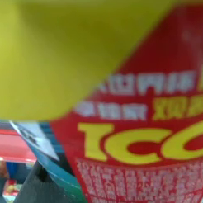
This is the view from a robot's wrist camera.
Q1. How far apart are point 193,40 and the red chip can seen at 183,112 in real space, point to point? [centimetres]
A1. 1.0 centimetres

Q2. Does point 20,158 appear deeper in the image than point 139,111? (Y/N)
A2. Y

Q3. How far is the red chip can seen at 183,112 from where the picture was taken? [centimetres]
A3. 3.6 centimetres

Q4. As seen in the photo, which lies farther from the camera: point 26,202 or point 142,56?
A4. point 26,202

Q5. How far is point 26,202 located from point 20,158? [centimetres]
A5. 26.7 centimetres

Q6. Is point 193,40 nearer the camera than point 20,145 is? (Y/N)
A6. Y

Q7. Checking: how far is point 142,56 from point 20,145? [centimetres]
A7. 31.4 centimetres

Q8. What distance separates point 145,148 from point 139,111? [centimetres]
A8. 0.9 centimetres

